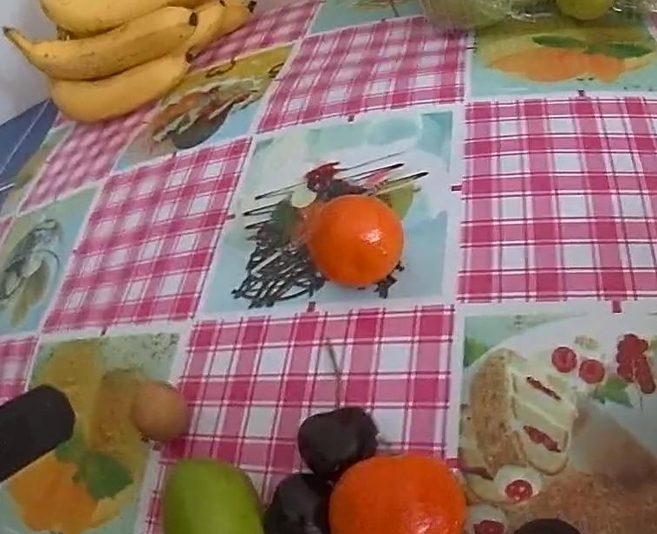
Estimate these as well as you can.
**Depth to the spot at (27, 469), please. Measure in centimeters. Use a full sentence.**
In this image, the depth of the spot at (27, 469) is roughly 24.1 centimeters.

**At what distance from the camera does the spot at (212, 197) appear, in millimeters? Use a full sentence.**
The spot at (212, 197) appears at a camera distance of 301 millimeters.

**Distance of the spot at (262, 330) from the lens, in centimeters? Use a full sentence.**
Measured from the camera, the spot at (262, 330) is 23.1 centimeters away.

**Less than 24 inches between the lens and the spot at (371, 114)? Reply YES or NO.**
YES.

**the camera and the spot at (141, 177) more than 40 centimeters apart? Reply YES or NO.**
NO.

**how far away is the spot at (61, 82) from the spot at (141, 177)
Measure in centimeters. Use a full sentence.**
The actual distance between the spot at (141, 177) and the spot at (61, 82) is close to 19.5 centimeters.

